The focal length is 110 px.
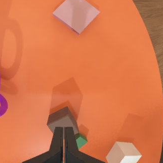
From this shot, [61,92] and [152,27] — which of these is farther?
[152,27]

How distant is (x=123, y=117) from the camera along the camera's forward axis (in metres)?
0.18

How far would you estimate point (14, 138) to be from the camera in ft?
0.52

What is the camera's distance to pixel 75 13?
137mm

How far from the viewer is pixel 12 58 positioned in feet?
0.46

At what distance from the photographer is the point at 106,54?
0.16 metres

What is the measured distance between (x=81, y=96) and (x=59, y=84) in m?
0.04

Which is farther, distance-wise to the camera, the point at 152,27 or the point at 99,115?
the point at 152,27

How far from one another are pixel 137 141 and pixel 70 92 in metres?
0.18

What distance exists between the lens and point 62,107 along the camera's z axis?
0.16 metres

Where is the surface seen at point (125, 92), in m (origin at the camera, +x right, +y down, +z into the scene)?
(0.071, 0.017, 0.177)

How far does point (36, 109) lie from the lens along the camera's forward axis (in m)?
0.16

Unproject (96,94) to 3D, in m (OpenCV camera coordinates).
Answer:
(0.022, 0.020, 0.169)

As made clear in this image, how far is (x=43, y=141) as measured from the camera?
168 mm

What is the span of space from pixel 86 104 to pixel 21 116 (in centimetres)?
10.3

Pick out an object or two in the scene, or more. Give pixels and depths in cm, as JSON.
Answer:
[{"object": "block", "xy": [80, 140], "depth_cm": 16.5}, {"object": "tile", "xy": [76, 13], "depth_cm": 13.7}, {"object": "cube", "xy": [62, 120], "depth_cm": 13.4}]

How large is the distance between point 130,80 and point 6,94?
0.643ft
